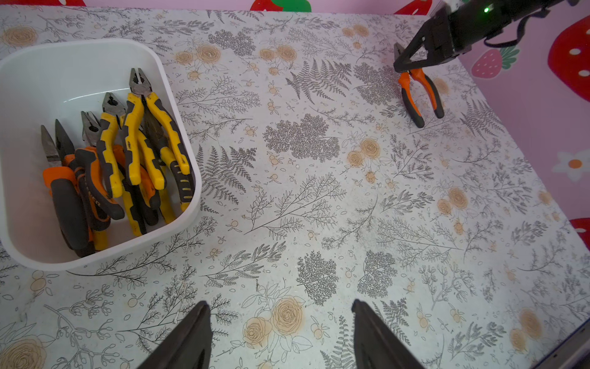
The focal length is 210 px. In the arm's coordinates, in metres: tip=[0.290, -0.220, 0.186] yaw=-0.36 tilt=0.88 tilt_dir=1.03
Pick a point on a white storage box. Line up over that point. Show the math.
White storage box: pixel (63, 73)
Where the gripper would land: (259, 293)
Gap right in the image ~ -0.247 m
Gap up in the image ~ 0.230 m
Image right, in the arm's axes = (cos(yaw), sin(yaw)) = (cos(-0.36), sin(-0.36)) = (0.936, -0.352)
Image up, in the arm's axes = (-sin(yaw), cos(yaw)) = (0.352, 0.936)
Move = gap right * image right + gap up * image up = -0.247 * (0.936, -0.352) + 0.230 * (0.352, 0.936) = (-0.150, 0.302) m
New position = tip + move = (0.290, -0.220) + (-0.150, 0.302) = (0.140, 0.082) m
Length of the move = sqrt((-0.150)**2 + 0.302**2) = 0.337 m
Lined up already (within 0.02 m)? 0.337 >= 0.02, so no
